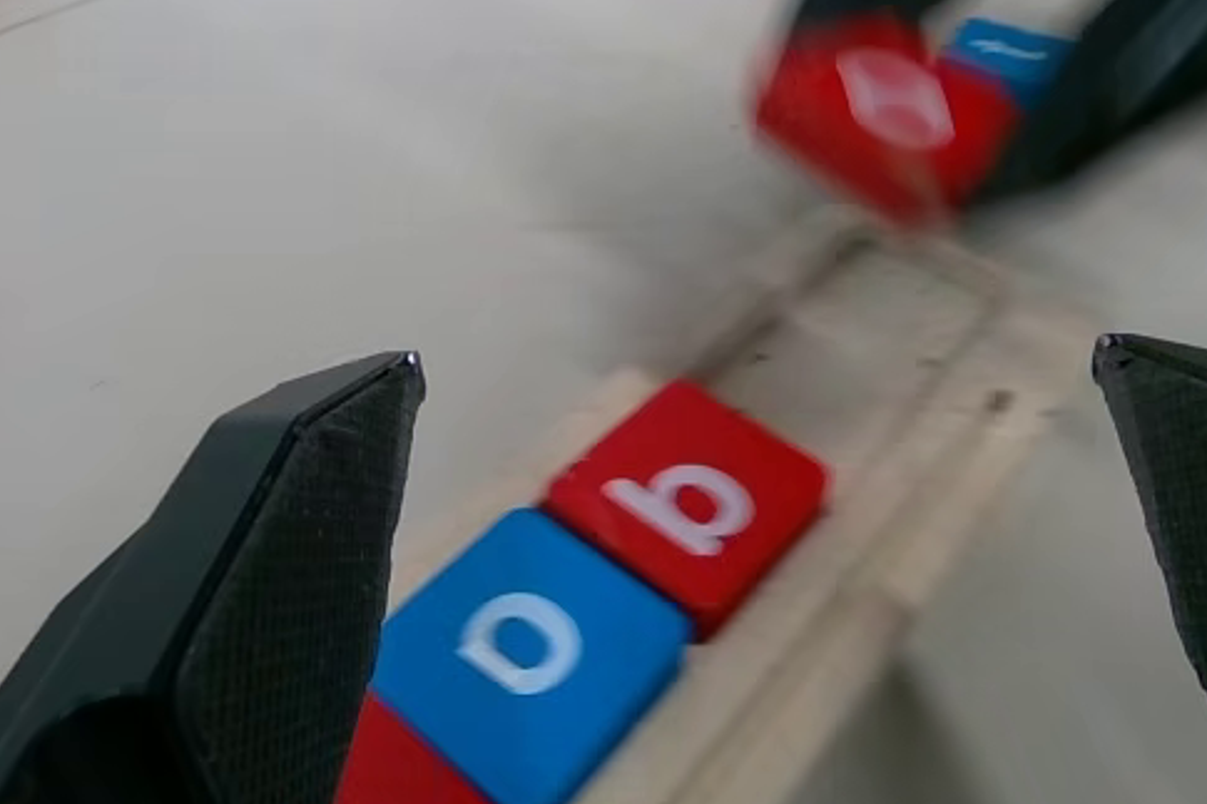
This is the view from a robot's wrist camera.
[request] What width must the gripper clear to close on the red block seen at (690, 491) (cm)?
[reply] 3.1
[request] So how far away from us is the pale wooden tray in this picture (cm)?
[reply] 17.6
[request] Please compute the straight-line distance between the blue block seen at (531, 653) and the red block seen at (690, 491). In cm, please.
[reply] 3.3
